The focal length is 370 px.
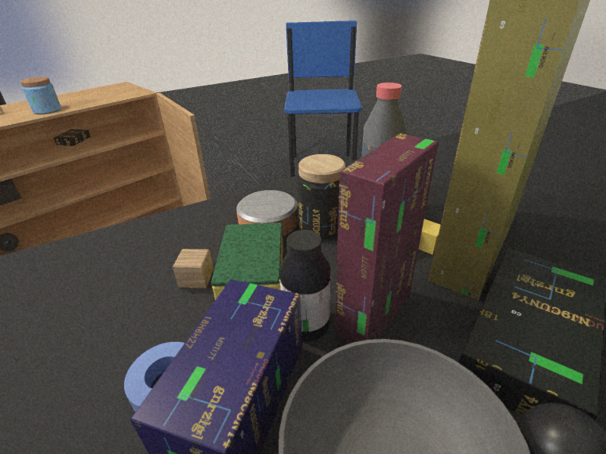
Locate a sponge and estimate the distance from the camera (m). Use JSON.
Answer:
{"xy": [249, 256], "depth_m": 0.423}

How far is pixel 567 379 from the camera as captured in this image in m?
0.279

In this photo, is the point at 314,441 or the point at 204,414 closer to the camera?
the point at 204,414

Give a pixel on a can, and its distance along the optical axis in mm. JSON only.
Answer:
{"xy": [269, 209], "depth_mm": 500}

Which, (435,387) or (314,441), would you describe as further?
(435,387)

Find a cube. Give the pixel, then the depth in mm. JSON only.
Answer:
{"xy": [193, 268], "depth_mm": 410}

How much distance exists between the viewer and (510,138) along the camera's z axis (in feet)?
1.006

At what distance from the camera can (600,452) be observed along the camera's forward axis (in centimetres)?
22.4

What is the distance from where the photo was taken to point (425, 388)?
0.969 feet

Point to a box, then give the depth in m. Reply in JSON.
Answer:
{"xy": [540, 335], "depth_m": 0.313}

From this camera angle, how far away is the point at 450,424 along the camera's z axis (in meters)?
0.279

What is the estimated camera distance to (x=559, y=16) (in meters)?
0.253

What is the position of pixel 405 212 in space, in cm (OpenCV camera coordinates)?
(8.3, -1.2, 30.1)

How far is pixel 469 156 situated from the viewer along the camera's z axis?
0.333 meters

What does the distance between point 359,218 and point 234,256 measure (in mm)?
196

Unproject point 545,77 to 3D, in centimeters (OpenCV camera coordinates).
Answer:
(17.9, -11.1, 27.4)

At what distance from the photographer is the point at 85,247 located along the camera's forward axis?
0.501 metres

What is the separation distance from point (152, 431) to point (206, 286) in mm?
208

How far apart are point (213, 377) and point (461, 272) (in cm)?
27.6

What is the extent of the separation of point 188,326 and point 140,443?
11.6 cm

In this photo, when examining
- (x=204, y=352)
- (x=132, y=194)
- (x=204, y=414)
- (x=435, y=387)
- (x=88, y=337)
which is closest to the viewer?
(x=204, y=414)
